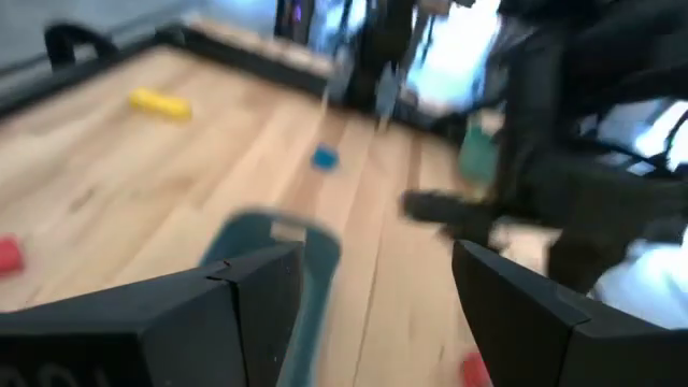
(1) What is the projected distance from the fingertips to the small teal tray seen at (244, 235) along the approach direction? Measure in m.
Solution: 0.189
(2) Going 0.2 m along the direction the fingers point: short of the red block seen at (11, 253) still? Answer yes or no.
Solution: No
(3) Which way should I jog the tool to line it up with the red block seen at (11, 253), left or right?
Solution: left
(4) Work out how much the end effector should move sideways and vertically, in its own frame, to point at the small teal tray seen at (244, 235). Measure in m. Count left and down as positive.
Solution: 0.104, 0.086
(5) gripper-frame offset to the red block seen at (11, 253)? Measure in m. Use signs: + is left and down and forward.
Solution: 0.279, 0.081, 0.146
